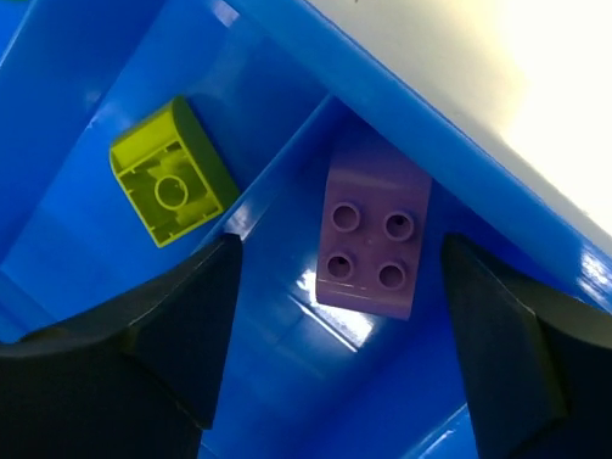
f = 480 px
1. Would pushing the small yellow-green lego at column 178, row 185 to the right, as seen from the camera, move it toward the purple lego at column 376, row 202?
yes
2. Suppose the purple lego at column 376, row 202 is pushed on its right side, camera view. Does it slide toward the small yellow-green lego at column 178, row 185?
yes
